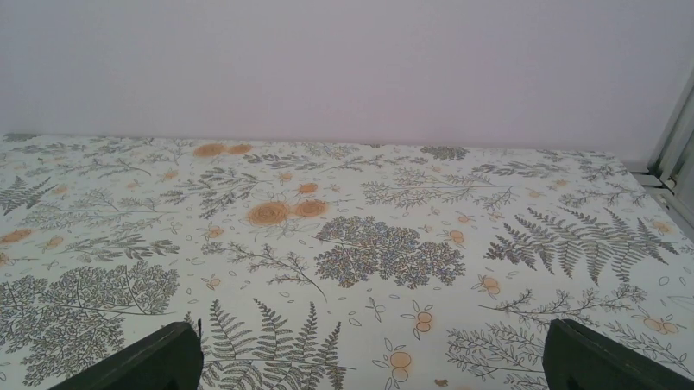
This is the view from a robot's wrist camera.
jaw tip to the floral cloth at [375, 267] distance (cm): 20.2
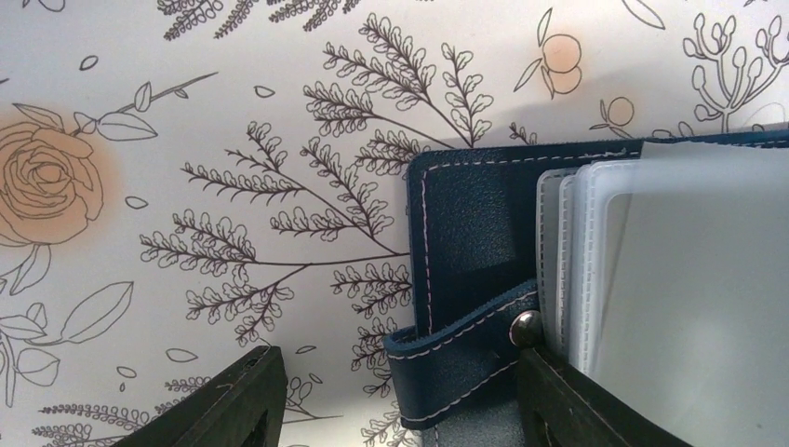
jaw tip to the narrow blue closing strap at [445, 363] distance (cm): 1.2
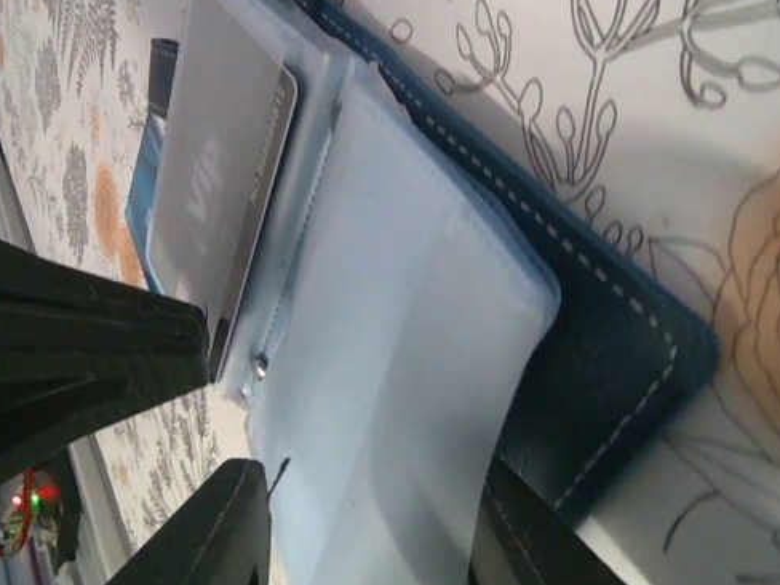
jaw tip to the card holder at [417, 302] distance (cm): 2.8
